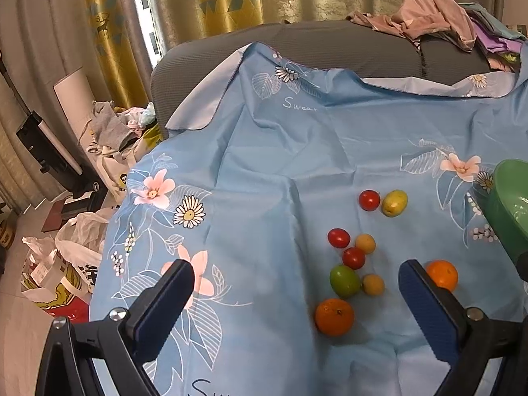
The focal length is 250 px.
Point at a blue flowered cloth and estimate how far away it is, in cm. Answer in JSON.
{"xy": [268, 159], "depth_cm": 44.7}
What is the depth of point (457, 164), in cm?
39.4
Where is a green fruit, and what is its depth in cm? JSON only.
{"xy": [343, 279], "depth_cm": 25.9}
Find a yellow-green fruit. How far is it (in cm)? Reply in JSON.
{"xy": [395, 202], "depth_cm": 33.1}
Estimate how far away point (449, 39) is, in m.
0.53
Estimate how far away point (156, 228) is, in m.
0.34
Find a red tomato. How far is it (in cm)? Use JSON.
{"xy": [337, 236], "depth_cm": 31.0}
